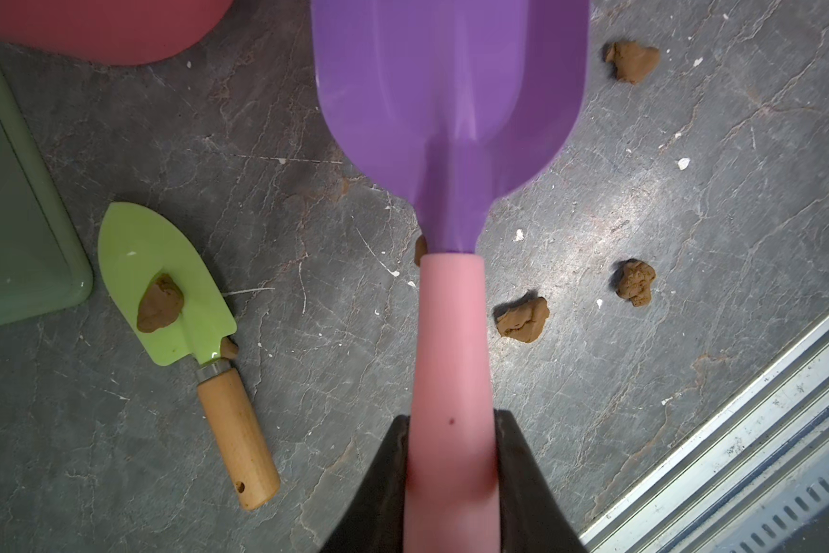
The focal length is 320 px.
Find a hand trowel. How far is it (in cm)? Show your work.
Pixel: (144, 248)
Edge pixels: (110, 204), (277, 471)
Size in pixels = √((277 − 110)² + (471 − 204)²) = 315 px
Actual size ≈ 18.5 cm
Depth = focal length × actual size / size in pixels = 320 × 18.5 / 315 = 18.8 cm
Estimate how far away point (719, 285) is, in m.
0.219
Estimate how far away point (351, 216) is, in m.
0.202
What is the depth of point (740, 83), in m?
0.196
